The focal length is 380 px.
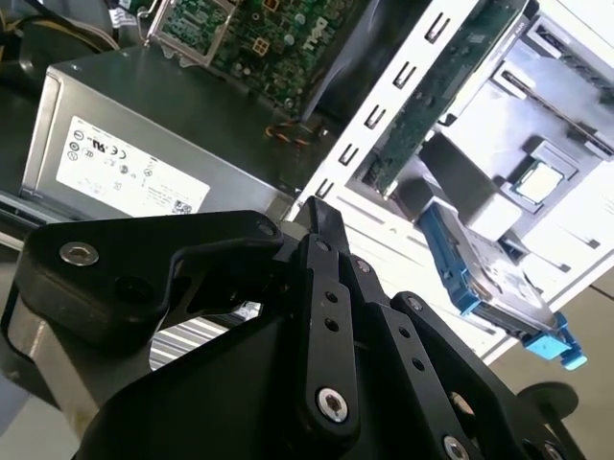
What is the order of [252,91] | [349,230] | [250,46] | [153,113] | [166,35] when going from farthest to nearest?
1. [349,230]
2. [252,91]
3. [250,46]
4. [166,35]
5. [153,113]

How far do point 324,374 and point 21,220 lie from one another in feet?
0.74

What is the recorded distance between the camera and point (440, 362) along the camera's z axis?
0.327ft

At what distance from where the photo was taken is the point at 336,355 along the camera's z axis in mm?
73

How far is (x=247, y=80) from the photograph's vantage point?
1.054ft

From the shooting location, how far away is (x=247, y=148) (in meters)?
0.24

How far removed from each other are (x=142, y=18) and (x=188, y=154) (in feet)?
0.53

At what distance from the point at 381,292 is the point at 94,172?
18.0 centimetres

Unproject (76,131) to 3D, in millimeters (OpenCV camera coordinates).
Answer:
(-123, -52, 200)

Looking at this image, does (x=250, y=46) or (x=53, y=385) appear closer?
(x=53, y=385)

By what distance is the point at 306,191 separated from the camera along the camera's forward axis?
19.9 centimetres

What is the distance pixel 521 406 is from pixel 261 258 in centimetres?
7.3

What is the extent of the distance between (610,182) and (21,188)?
50.2cm

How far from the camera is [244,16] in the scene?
0.29 m

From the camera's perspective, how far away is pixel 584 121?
33.9 centimetres

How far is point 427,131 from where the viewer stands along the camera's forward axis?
10.74 inches

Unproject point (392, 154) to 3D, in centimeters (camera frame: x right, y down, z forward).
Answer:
(7.0, -6.0, 30.6)

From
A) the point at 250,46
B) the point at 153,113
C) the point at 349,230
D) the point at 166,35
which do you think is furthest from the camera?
the point at 349,230

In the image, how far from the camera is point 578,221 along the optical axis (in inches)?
15.94

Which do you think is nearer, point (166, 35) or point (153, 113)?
point (153, 113)

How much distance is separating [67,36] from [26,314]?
0.33 m

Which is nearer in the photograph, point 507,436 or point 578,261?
point 507,436

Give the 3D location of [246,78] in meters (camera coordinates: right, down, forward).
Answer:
(-0.051, -0.128, 0.320)
